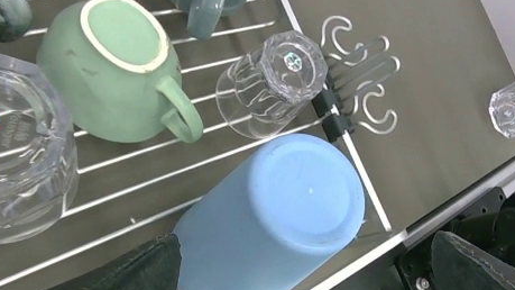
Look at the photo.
Left or right: which way must the jaws travel to line up with the blue tumbler? Left
What's the approach distance from the fingertips to the blue tumbler? 32 mm
